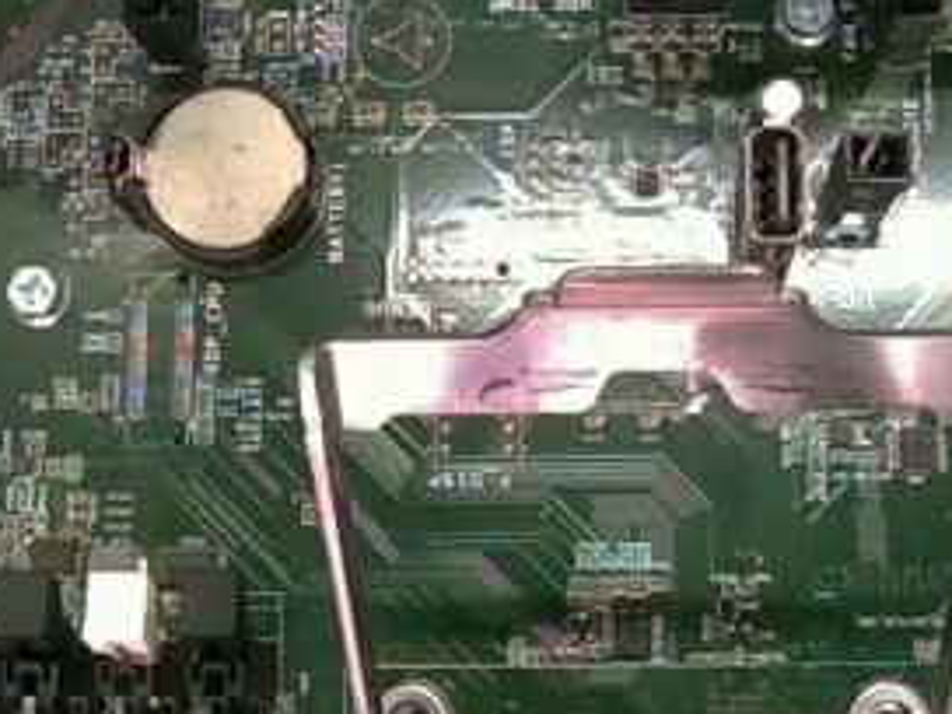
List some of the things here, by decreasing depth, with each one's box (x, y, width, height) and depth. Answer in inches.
1. silver screw: [7, 266, 59, 63], 6.7 in
2. black USB port: [738, 122, 70, 151], 6.3 in

